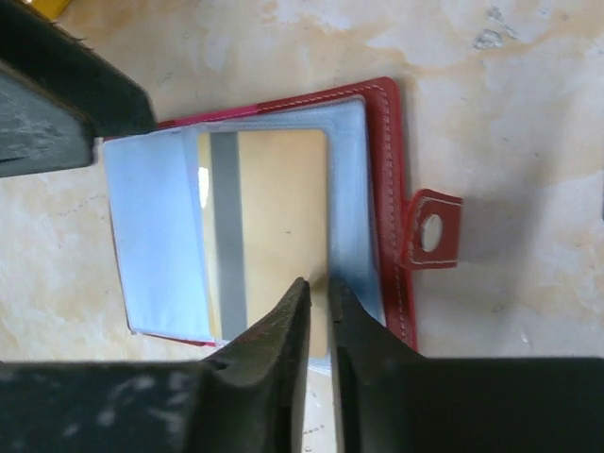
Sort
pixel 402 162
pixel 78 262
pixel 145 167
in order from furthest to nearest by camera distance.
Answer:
pixel 78 262 → pixel 145 167 → pixel 402 162

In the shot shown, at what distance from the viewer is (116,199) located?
0.712ft

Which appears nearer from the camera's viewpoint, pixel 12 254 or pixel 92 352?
pixel 92 352

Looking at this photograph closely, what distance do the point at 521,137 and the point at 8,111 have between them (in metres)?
0.14

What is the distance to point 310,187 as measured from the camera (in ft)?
0.50

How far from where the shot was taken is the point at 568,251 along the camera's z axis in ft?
0.38

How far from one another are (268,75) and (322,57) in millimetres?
25

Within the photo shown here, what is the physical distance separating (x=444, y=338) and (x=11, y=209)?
0.28 metres

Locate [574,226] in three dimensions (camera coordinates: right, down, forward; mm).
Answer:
(80, 0, 113)

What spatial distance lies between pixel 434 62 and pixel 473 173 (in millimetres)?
38

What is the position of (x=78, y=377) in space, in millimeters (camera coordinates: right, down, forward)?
(-18, 12, 34)

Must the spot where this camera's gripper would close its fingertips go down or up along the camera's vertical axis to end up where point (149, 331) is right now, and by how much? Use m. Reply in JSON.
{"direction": "down", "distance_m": 0.034}

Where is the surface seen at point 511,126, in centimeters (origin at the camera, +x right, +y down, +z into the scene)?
(6.3, -3.0, 11.9)

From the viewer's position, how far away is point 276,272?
16.4 centimetres

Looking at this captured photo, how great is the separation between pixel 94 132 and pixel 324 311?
9.8 centimetres

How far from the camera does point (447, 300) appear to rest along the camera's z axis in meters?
0.14

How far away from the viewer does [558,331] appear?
11.9 centimetres

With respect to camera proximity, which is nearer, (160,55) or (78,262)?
(160,55)

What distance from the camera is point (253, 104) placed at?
0.549 ft

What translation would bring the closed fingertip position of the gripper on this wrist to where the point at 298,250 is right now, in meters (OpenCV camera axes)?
(-0.008, -0.012, 0.009)

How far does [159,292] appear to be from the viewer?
0.685 ft

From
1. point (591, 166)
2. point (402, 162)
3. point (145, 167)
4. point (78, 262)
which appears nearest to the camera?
point (591, 166)

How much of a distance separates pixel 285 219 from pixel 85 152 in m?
0.07

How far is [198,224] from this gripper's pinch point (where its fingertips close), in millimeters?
68

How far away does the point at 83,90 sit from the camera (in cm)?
12.8

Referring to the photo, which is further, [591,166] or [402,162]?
[402,162]

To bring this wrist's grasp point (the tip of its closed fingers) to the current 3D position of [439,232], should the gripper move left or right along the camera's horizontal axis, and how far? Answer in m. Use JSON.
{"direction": "right", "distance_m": 0.037}
